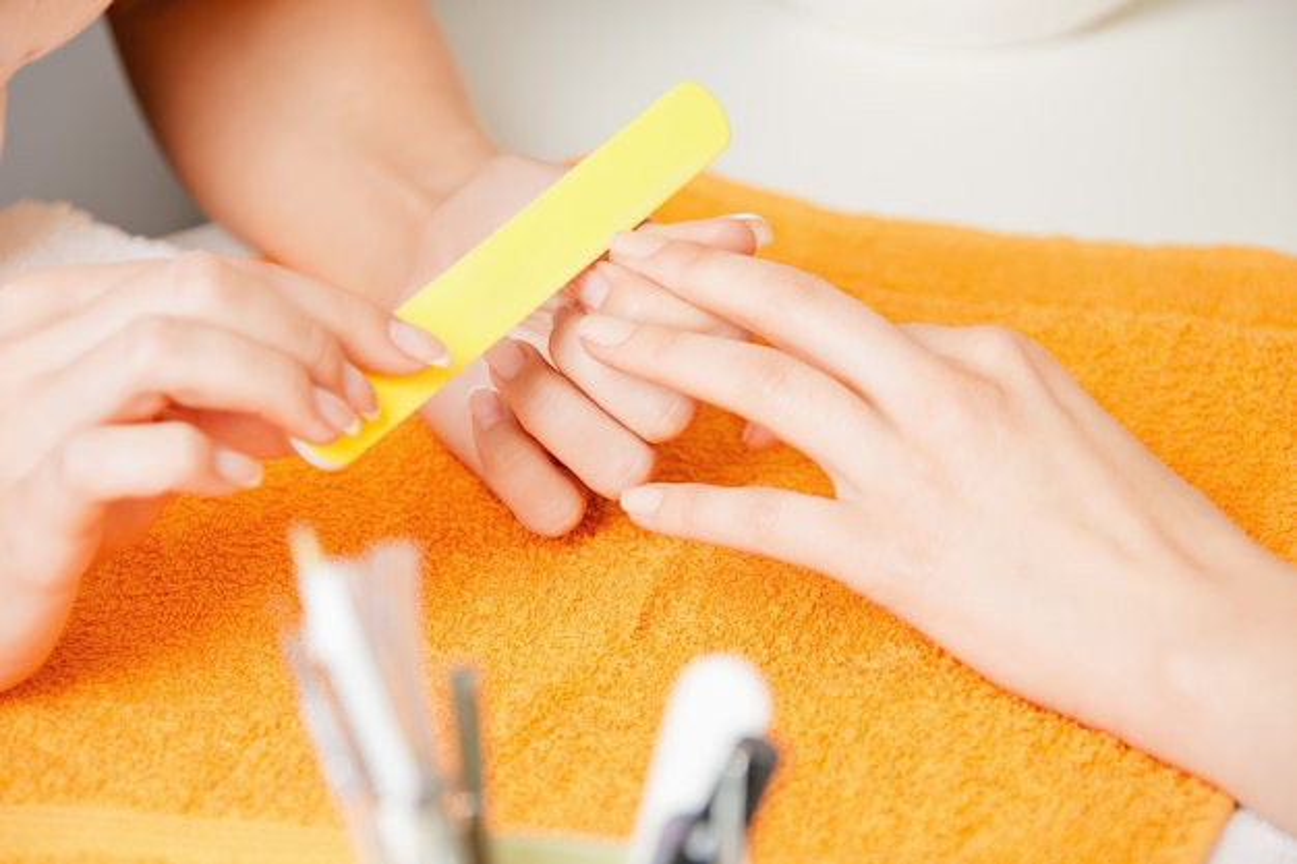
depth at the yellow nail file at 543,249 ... 68.0 centimetres
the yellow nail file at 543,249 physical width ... 2.4 centimetres
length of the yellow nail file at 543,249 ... 16.0 centimetres
